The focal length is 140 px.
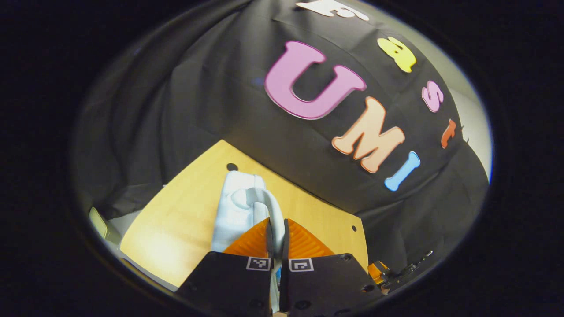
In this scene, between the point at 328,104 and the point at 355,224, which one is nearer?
the point at 328,104

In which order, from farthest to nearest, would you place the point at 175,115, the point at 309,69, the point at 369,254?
the point at 369,254
the point at 175,115
the point at 309,69

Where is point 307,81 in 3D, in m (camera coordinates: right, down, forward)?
(0.085, -0.303, 0.398)

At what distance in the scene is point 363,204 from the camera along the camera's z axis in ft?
2.443

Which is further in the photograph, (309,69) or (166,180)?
(166,180)

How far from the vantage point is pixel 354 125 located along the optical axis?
47.0cm

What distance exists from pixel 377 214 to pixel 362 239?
24.0 centimetres

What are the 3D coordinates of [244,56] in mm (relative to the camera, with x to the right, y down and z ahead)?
(-135, -433, 364)

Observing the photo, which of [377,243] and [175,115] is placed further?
[377,243]

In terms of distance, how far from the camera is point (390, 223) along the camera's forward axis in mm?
735

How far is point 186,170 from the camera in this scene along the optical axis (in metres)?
0.425

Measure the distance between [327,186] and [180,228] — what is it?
66.7 cm

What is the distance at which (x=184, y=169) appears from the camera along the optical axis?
421mm

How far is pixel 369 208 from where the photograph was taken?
762 millimetres

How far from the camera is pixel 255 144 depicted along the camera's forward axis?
2.048 feet

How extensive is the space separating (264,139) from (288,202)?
0.341m

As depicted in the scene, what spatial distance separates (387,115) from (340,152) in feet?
0.892

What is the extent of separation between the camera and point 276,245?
0.307 ft

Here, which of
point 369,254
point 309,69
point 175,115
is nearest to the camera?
point 309,69

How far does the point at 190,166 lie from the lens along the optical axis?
44.6cm

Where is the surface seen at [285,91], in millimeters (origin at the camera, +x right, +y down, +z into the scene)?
(12, -274, 439)

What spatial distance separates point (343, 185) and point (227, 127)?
656mm

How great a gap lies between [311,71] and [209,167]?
0.545 m
